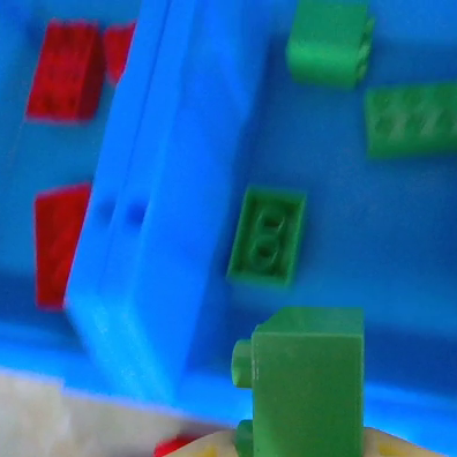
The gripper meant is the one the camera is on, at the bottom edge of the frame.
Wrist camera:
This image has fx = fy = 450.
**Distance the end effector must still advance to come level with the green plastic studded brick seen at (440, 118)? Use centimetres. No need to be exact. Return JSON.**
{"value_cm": 18}

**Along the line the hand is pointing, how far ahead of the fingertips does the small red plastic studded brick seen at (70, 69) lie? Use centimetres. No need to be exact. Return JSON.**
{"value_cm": 22}

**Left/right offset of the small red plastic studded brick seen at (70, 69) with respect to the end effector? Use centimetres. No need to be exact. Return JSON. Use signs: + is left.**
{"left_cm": 13}

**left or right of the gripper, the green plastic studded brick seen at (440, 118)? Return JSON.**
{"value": "right"}

